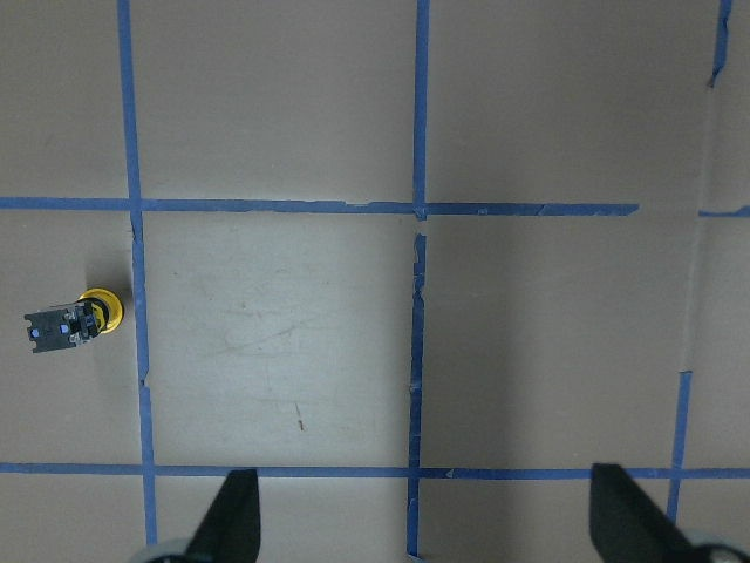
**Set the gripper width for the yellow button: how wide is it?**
approximately 3.2 cm

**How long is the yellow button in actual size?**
approximately 8.1 cm

